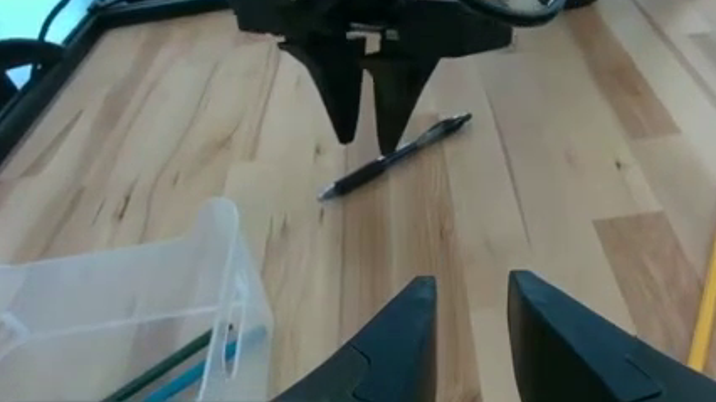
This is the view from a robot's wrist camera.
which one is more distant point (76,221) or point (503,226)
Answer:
point (76,221)
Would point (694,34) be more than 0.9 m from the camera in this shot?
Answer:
No.
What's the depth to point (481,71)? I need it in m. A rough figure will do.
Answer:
0.50
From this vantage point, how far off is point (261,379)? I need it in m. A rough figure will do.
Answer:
0.31
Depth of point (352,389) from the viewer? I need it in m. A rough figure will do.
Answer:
0.06
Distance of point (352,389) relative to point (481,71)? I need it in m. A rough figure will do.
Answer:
0.47
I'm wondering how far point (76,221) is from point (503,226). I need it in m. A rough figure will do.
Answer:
0.33
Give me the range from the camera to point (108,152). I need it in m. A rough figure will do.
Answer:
0.51
